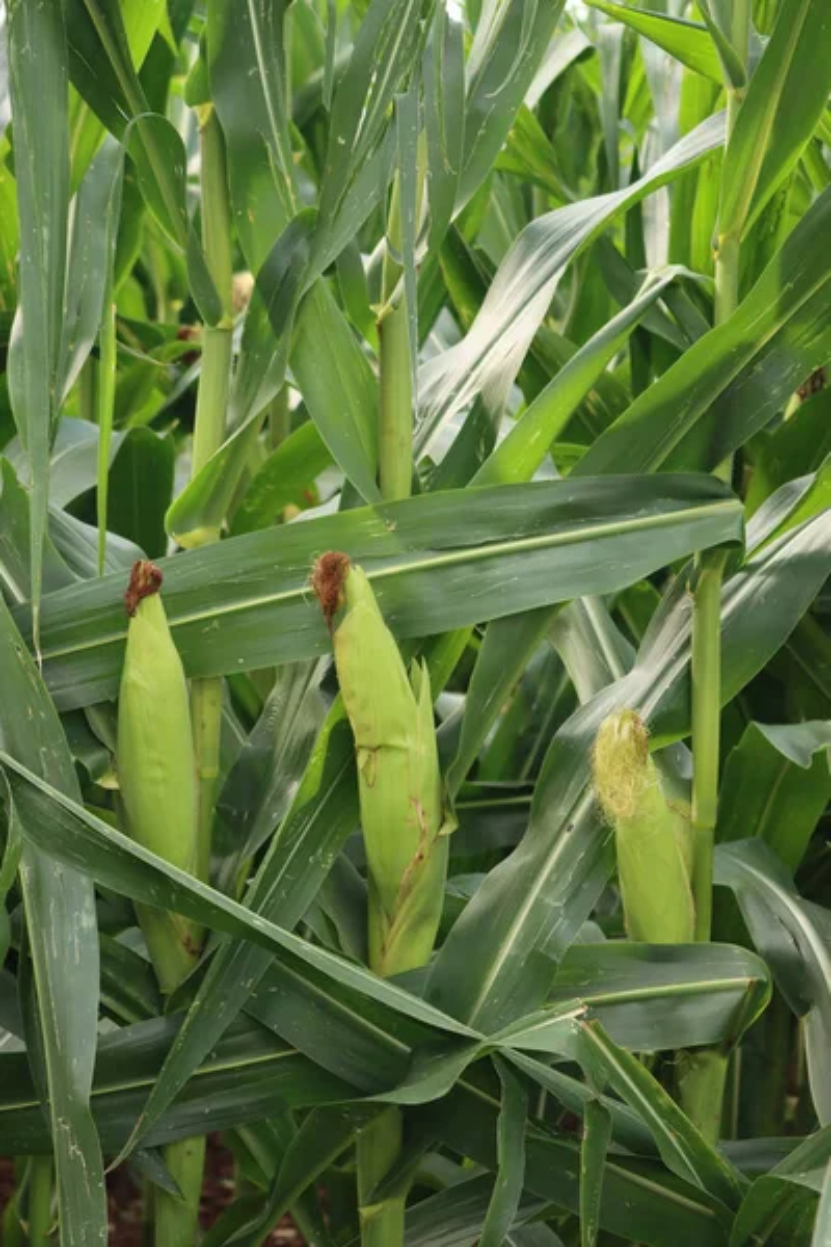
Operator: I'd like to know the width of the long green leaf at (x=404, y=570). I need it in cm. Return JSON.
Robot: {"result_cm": 8}
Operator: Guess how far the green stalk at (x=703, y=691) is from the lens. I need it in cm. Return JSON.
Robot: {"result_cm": 137}
